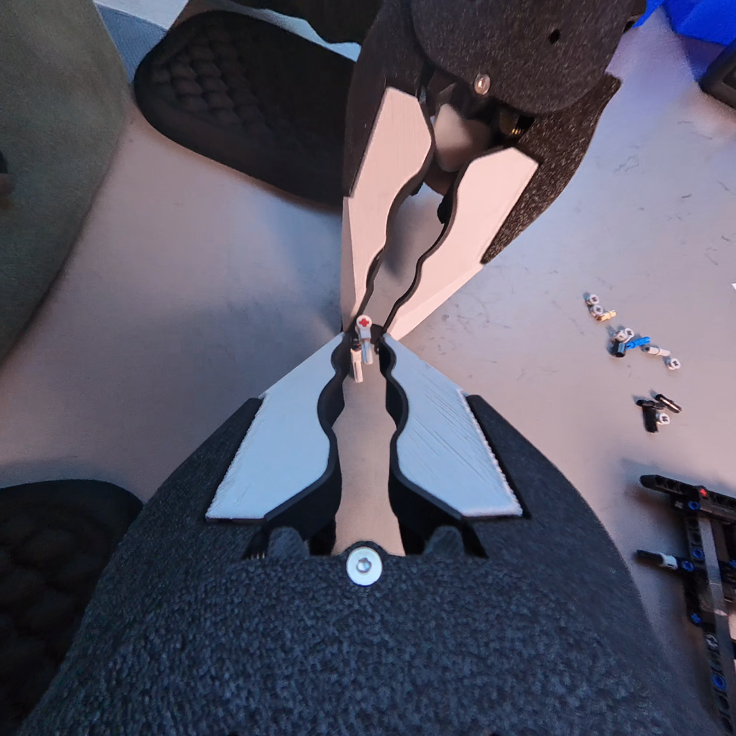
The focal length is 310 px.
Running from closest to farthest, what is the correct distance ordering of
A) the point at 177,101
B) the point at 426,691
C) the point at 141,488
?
the point at 426,691 < the point at 141,488 < the point at 177,101

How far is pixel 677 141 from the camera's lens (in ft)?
0.989

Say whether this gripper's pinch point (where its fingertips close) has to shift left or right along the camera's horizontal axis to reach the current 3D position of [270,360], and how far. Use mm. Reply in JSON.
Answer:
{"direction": "left", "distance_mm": 57}

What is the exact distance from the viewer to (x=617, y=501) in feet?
0.619

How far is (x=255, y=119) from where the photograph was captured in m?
0.206

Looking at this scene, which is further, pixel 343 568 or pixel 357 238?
pixel 357 238

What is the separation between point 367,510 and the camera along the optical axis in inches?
6.56

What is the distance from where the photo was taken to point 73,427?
157mm

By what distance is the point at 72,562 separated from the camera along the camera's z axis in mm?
126

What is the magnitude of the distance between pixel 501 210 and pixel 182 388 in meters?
0.180

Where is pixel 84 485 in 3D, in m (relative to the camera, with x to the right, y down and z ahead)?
(-0.131, 0.054, 0.143)

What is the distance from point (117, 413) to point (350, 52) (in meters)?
0.338

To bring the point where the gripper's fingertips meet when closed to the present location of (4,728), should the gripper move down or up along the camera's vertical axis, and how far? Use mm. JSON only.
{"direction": "down", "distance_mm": 143}

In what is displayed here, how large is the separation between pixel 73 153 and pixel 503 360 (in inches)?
11.12

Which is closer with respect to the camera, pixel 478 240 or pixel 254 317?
pixel 478 240

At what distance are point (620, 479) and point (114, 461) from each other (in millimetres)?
289

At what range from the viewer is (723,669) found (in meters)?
0.152

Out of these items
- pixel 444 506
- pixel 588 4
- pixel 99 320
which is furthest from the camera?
pixel 99 320

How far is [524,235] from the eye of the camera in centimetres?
23.8

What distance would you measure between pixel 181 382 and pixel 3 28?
179 millimetres

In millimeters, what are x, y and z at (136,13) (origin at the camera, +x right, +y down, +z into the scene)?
(-188, -287, 250)

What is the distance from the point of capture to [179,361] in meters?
0.174

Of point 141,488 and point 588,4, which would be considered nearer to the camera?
point 588,4

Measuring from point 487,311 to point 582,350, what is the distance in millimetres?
72

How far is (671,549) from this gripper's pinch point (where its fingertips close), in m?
0.222

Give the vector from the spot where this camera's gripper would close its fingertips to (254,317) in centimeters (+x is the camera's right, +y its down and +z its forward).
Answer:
(-6.9, -1.6, 3.5)

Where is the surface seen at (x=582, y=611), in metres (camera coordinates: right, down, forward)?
(0.035, 0.039, 0.050)
